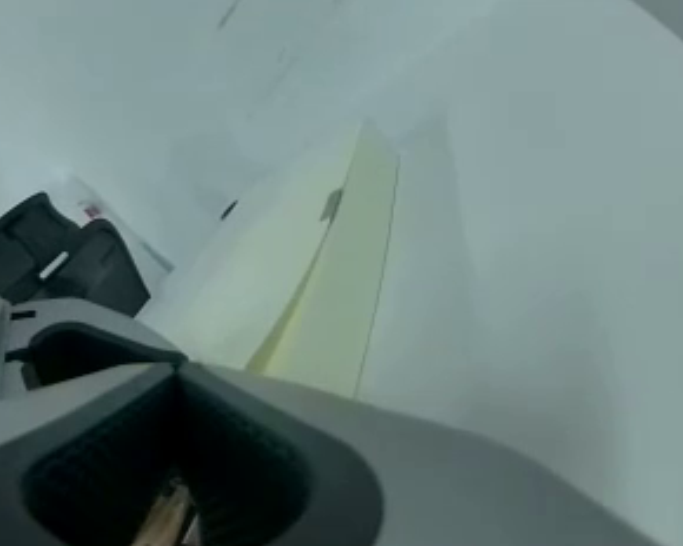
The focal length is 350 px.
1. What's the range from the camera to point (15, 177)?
Its depth is about 1.563 m.
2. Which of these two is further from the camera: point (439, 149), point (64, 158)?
Probably point (64, 158).
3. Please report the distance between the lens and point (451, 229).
That's 0.276 m.
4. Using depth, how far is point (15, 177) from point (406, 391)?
~2.557 m
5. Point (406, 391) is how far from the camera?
The depth is 0.206 m.
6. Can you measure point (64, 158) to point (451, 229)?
Roughly 1.595 m in a straight line.
